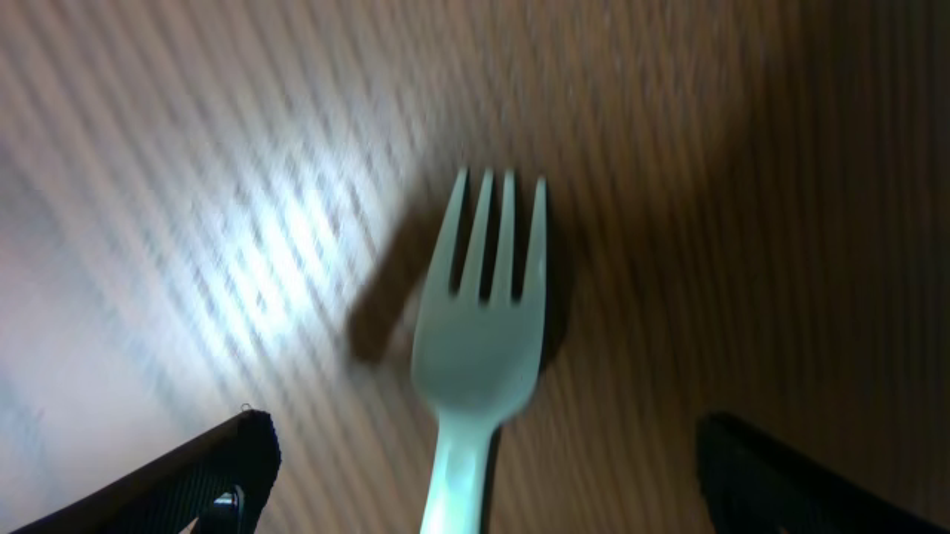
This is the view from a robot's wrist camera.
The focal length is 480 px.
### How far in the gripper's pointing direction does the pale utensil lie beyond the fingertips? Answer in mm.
9

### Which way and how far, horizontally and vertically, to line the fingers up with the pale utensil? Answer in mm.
right 1, then up 15

